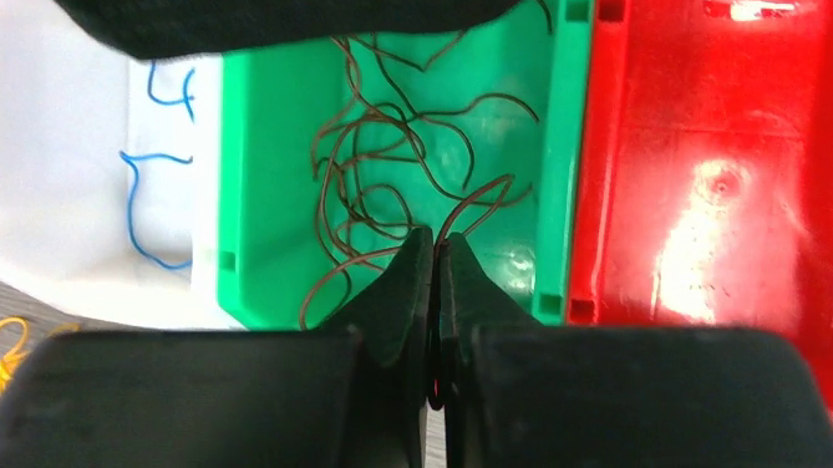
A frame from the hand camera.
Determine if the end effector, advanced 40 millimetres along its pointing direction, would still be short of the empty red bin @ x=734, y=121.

Yes.

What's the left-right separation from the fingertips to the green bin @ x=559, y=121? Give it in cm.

Compared with the fingertips, the green bin @ x=559, y=121 sits off to the side by 3.7 centimetres to the right.

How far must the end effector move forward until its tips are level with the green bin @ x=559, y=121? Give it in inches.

In the pointing direction, the distance still to close between the jaws and the green bin @ x=559, y=121 is 1.3 inches.

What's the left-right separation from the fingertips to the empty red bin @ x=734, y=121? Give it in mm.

The left/right gap between the gripper fingers and the empty red bin @ x=734, y=121 measures 121 millimetres to the right.

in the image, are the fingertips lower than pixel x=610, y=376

No.

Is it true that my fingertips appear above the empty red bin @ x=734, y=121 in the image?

No.

